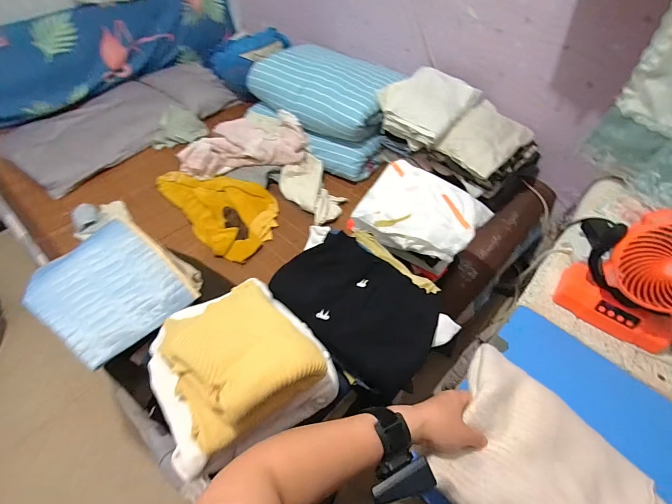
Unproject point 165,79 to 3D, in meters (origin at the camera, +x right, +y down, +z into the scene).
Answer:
(-0.887, -0.897, 1.756)

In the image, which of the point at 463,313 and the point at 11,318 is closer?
the point at 463,313

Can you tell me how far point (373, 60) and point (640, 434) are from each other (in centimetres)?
167.1

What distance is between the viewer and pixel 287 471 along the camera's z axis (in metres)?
0.299

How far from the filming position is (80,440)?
1199 millimetres

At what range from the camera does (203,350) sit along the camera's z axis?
1.628 feet

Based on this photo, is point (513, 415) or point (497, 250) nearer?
point (513, 415)

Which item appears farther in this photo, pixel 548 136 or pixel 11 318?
pixel 11 318

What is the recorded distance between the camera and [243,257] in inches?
45.73

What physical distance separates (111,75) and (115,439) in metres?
1.654

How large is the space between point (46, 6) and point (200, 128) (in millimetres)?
767

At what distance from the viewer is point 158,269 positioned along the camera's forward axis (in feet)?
2.355

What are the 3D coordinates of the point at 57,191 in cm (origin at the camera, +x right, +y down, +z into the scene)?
(-111.1, -24.0, 134.5)

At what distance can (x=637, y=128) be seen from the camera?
80.0 centimetres

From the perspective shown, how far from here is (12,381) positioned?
1.294m

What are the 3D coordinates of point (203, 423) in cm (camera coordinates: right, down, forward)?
(-16.8, 21.8, 42.8)

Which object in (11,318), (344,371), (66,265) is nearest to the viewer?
(344,371)

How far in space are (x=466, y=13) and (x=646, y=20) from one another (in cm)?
54.3

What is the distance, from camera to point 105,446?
1200mm

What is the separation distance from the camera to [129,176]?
4.766ft

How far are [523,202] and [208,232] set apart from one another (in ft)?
3.945

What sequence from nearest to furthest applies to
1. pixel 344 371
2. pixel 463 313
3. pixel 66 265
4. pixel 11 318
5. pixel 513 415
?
1. pixel 513 415
2. pixel 344 371
3. pixel 66 265
4. pixel 463 313
5. pixel 11 318

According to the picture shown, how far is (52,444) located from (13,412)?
8.21 inches
